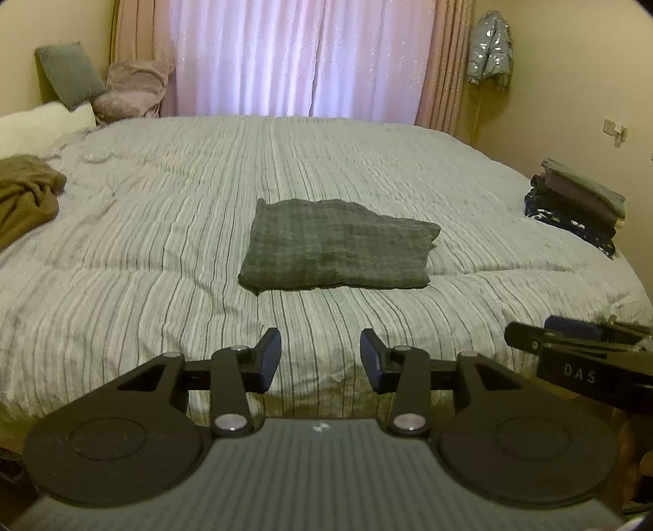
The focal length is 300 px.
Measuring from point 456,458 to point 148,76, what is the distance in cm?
226.9

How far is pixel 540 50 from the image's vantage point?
1.390 meters

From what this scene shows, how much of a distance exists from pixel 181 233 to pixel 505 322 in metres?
0.468

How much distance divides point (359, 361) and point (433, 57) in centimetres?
251.7

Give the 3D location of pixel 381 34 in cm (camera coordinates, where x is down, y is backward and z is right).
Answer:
(-175.1, -175.9, 43.5)

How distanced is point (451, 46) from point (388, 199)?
2.199 meters

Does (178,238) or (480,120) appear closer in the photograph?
(178,238)

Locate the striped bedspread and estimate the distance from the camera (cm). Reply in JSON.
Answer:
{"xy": [163, 229], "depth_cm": 43.2}

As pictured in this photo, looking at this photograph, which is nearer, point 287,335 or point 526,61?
point 287,335

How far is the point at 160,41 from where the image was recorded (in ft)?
4.795

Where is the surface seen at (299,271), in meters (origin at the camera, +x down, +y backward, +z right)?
(0.004, -0.365, -0.029)

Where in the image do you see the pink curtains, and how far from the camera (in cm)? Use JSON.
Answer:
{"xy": [302, 57], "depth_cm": 178.9}

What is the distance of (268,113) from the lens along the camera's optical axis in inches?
77.39

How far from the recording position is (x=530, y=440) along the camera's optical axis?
0.154 feet

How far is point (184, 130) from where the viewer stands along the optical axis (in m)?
1.045

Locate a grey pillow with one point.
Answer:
(69, 74)

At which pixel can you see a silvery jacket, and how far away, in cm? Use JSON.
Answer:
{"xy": [488, 49], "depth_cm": 169.6}

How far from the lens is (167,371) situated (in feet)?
0.262

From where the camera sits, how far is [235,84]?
5.913ft

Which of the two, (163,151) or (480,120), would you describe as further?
(480,120)

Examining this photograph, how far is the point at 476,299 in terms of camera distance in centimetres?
35.6
